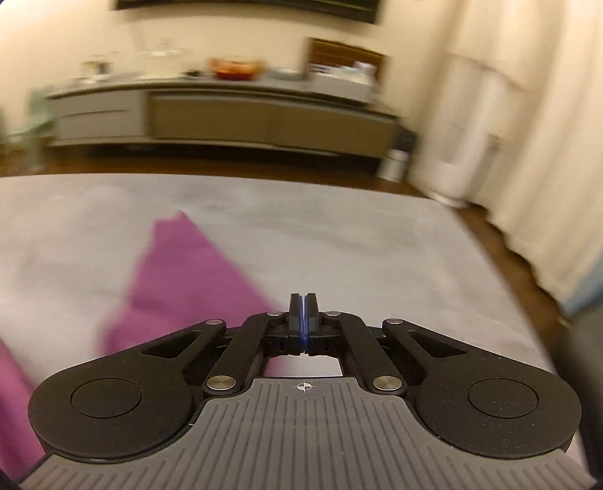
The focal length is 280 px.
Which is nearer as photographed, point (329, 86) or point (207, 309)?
point (207, 309)

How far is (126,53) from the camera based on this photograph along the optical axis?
1.03m

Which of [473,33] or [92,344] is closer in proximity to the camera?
[92,344]

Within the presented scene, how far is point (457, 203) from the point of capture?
4.900ft

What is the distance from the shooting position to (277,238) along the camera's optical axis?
0.35 metres

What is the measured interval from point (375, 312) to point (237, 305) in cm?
14.0

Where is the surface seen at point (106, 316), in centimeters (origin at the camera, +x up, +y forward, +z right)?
(-6.6, 21.0, -19.1)

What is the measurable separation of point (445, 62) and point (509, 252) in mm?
1201

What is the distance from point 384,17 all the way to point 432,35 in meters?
0.31

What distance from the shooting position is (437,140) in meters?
1.36

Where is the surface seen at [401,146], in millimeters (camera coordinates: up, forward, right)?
(583, 1504, 540)

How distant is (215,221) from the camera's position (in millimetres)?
351

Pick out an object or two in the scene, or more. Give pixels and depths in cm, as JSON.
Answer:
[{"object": "purple garment", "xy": [188, 271], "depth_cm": 27.5}, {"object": "grey bed cover", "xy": [338, 234], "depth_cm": 38.0}]

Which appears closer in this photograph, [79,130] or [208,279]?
[208,279]

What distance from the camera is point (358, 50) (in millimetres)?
1251

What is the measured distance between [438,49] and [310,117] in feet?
3.21

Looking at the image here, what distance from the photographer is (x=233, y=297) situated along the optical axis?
26.3cm

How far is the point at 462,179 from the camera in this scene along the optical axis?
4.508 ft
